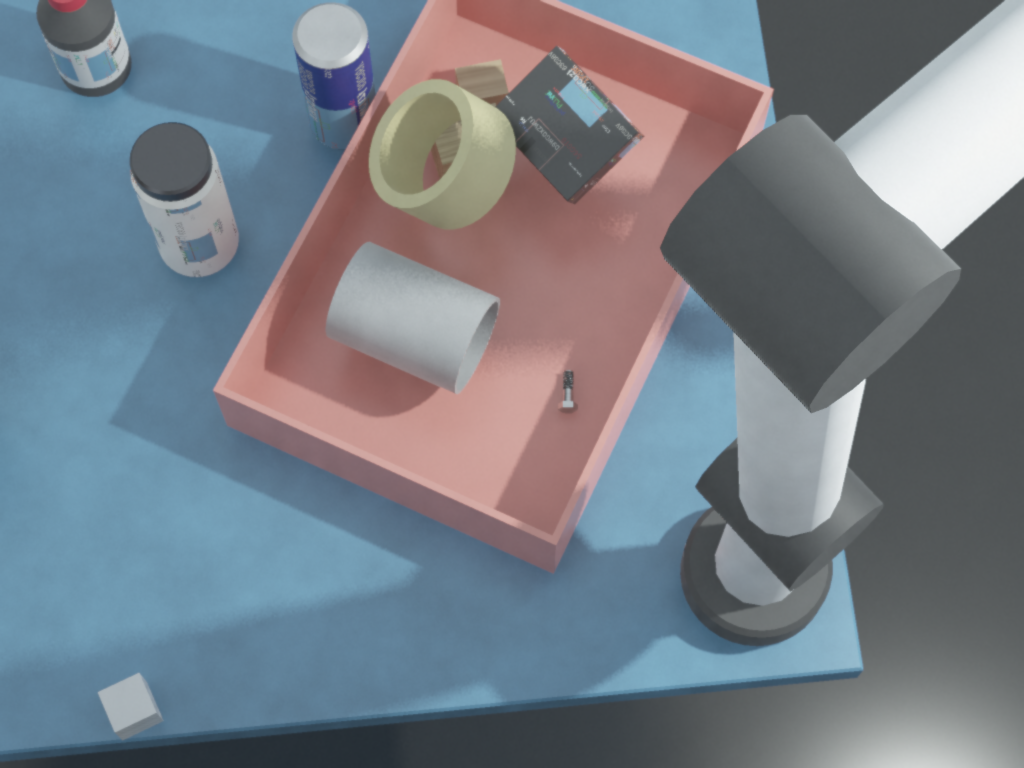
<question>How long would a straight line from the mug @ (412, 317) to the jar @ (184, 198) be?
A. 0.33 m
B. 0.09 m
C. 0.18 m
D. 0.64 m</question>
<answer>C</answer>
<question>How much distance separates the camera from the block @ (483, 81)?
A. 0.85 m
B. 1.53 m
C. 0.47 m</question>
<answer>B</answer>
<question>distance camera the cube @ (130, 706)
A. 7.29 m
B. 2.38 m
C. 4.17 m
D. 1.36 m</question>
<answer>D</answer>
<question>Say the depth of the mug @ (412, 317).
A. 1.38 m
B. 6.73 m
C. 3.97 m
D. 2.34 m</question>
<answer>A</answer>
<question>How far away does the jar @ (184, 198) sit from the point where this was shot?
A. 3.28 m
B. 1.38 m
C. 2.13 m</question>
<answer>B</answer>
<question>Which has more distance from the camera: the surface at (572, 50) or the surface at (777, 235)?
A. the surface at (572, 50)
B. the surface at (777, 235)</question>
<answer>A</answer>
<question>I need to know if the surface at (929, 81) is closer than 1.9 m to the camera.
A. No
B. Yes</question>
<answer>B</answer>
